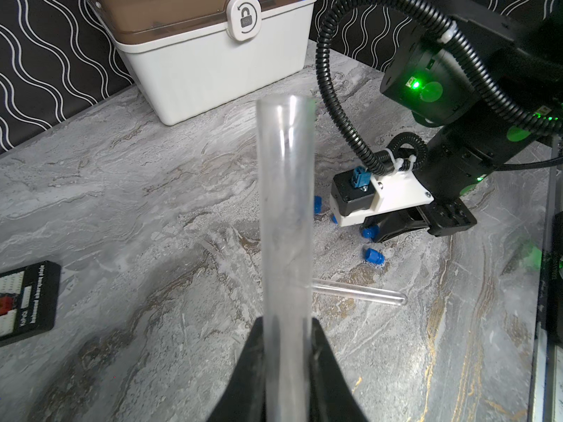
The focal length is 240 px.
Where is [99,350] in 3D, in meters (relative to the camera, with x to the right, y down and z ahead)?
(-0.183, 0.131, 0.253)

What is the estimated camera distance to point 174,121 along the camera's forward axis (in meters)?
0.401

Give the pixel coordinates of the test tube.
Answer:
(285, 219)

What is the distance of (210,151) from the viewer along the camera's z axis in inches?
15.18

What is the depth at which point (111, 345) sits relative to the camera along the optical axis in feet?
0.838

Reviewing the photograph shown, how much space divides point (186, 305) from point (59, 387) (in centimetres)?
12.1

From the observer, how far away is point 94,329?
10.31 inches

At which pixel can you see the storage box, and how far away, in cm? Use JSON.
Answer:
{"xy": [214, 66], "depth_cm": 36.4}

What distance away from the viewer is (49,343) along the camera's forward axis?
25.5cm

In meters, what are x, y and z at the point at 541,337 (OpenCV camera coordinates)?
(0.302, 0.137, 0.269)

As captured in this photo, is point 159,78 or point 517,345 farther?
point 159,78

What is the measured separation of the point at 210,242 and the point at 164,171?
0.138 m

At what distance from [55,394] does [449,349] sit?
15.56 inches

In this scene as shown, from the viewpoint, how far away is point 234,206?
0.337 metres

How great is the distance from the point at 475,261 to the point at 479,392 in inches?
5.58

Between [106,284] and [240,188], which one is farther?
[240,188]

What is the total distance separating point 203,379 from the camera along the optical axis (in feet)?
0.801

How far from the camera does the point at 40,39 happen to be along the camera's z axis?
1.174 feet

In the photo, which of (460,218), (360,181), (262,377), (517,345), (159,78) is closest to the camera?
(262,377)
